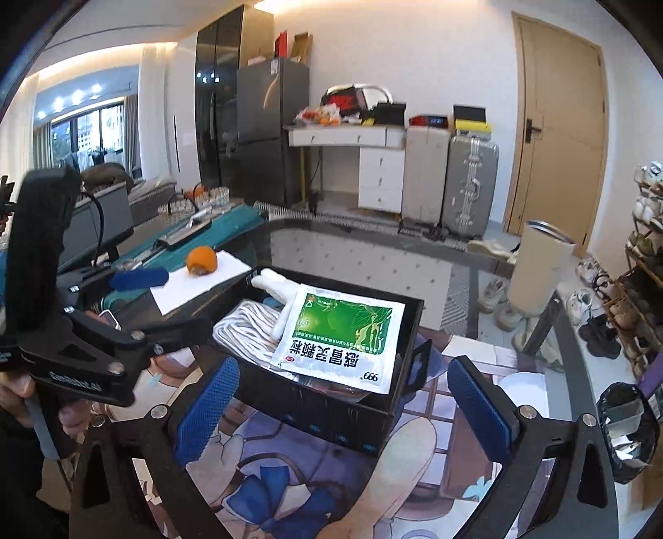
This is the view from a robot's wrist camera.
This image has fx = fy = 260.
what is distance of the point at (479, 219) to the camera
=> Looks like 1.53 metres.
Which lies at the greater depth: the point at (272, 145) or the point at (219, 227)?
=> That would be the point at (272, 145).
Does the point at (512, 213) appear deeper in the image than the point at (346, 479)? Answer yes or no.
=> Yes.
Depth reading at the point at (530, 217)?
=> Approximately 1.73 metres.
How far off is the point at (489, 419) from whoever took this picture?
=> The camera is 0.07 metres from the point at (489, 419).
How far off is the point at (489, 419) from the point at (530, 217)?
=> 2.39 metres
